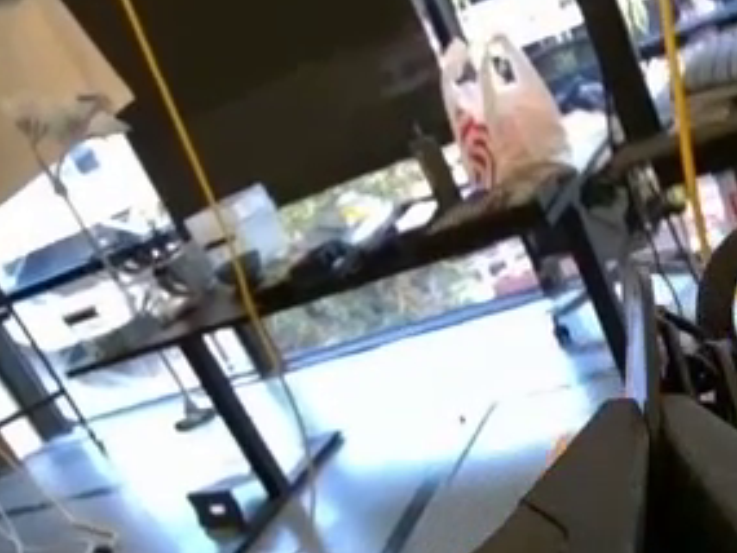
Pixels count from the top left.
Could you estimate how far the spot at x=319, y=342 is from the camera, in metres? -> About 4.09 meters.
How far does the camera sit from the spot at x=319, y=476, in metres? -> Somewhere near 3.07 meters.
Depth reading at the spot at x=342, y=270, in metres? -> About 2.09 meters.
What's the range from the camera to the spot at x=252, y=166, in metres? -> Roughly 3.68 meters.
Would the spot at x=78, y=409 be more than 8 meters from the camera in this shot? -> no
